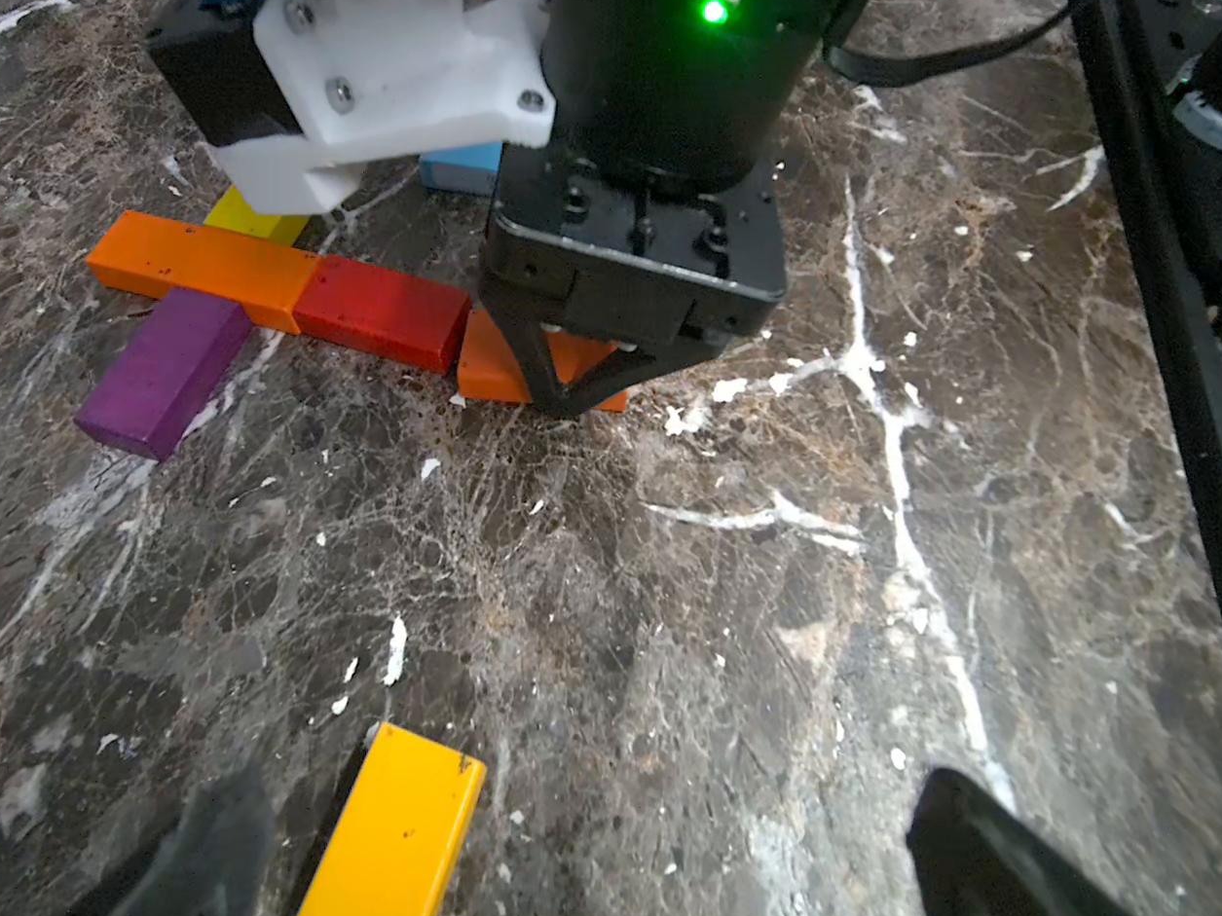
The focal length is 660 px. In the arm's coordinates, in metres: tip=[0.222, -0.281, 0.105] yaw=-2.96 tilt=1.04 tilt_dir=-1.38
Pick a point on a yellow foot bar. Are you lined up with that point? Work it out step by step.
Yellow foot bar: pixel (380, 875)
Spot straight below the gripper: (585, 835)
Offset right in the image ≈ -0.049 m
Offset up in the image ≈ -0.008 m
Image right, in the arm's axes = (cos(yaw), sin(yaw)) = (cos(-2.96), sin(-2.96)) = (-0.984, -0.181)
Image up, in the arm's axes = (-sin(yaw), cos(yaw)) = (0.181, -0.984)
Move = offset right × image right + offset up × image up = -0.049 × (-0.984, -0.181) + (-0.008) × (0.181, -0.984) = (0.047, 0.017) m
New position = tip + move = (0.222, -0.281) + (0.047, 0.017) = (0.269, -0.264) m
Length of the move = √(0.047² + 0.017²) = 0.050 m
Lined up (within 0.02 m)? 0.050 ≥ 0.02, so no
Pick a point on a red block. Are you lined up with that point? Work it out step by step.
Red block: pixel (384, 310)
Spot straight below the gripper: (585, 835)
Offset right in the image ≈ -0.073 m
Offset up in the image ≈ 0.157 m
Image right, in the arm's axes = (cos(yaw), sin(yaw)) = (cos(-2.96), sin(-2.96)) = (-0.984, -0.181)
Image up, in the arm's axes = (-sin(yaw), cos(yaw)) = (0.181, -0.984)
Move = offset right × image right + offset up × image up = -0.073 × (-0.984, -0.181) + 0.157 × (0.181, -0.984) = (0.100, -0.141) m
New position = tip + move = (0.222, -0.281) + (0.100, -0.141) = (0.322, -0.422) m
Length of the move = √(0.100² + (-0.141)²) = 0.173 m
Lined up (within 0.02 m)? 0.173 ≥ 0.02, so no
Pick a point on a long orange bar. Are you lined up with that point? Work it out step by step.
Long orange bar: pixel (200, 259)
Spot straight below the gripper: (585, 835)
Offset right in the image ≈ -0.148 m
Offset up in the image ≈ 0.181 m
Image right, in the arm's axes = (cos(yaw), sin(yaw)) = (cos(-2.96), sin(-2.96)) = (-0.984, -0.181)
Image up, in the arm's axes = (-sin(yaw), cos(yaw)) = (0.181, -0.984)
Move = offset right × image right + offset up × image up = -0.148 × (-0.984, -0.181) + 0.181 × (0.181, -0.984) = (0.178, -0.151) m
New position = tip + move = (0.222, -0.281) + (0.178, -0.151) = (0.400, -0.432) m
Length of the move = √(0.178² + (-0.151)²) = 0.233 m
Lined up (within 0.02 m)? 0.233 ≥ 0.02, so no
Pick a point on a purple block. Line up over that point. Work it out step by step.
Purple block: pixel (163, 374)
Spot straight below the gripper: (585, 835)
Offset right in the image ≈ -0.146 m
Offset up in the image ≈ 0.129 m
Image right, in the arm's axes = (cos(yaw), sin(yaw)) = (cos(-2.96), sin(-2.96)) = (-0.984, -0.181)
Image up, in the arm's axes = (-sin(yaw), cos(yaw)) = (0.181, -0.984)
Move = offset right × image right + offset up × image up = -0.146 × (-0.984, -0.181) + 0.129 × (0.181, -0.984) = (0.167, -0.101) m
New position = tip + move = (0.222, -0.281) + (0.167, -0.101) = (0.389, -0.382) m
Length of the move = √(0.167² + (-0.101)²) = 0.195 m
Lined up already (within 0.02 m)? 0.195 ≥ 0.02, so no
